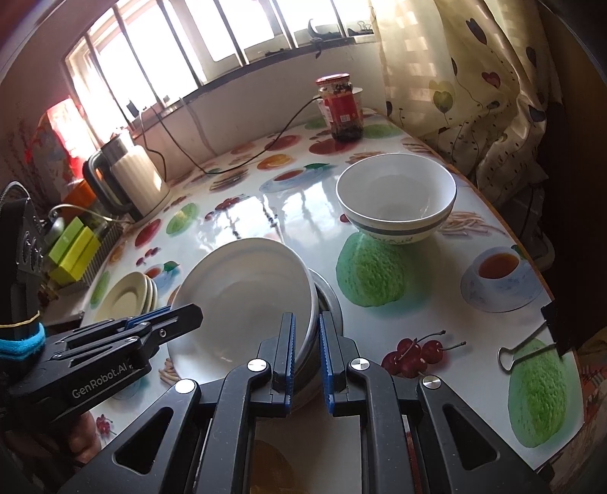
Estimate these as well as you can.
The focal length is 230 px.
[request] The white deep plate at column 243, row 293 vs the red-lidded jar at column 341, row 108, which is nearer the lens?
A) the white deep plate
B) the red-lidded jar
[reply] A) the white deep plate
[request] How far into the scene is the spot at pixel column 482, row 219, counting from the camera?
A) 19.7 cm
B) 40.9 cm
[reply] A) 19.7 cm
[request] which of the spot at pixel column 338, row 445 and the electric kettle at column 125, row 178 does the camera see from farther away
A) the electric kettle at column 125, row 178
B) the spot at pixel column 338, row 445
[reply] A) the electric kettle at column 125, row 178
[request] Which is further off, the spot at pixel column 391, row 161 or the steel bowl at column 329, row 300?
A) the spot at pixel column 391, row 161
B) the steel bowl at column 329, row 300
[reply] A) the spot at pixel column 391, row 161
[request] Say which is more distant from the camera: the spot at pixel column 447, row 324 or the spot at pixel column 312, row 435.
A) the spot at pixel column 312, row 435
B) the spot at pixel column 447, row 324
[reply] B) the spot at pixel column 447, row 324
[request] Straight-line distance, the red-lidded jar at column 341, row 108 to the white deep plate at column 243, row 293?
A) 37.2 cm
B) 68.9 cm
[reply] A) 37.2 cm
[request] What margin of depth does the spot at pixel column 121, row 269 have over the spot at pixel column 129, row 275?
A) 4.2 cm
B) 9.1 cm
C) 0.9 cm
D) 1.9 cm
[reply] B) 9.1 cm
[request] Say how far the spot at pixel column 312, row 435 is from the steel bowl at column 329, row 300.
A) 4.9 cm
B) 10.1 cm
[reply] B) 10.1 cm
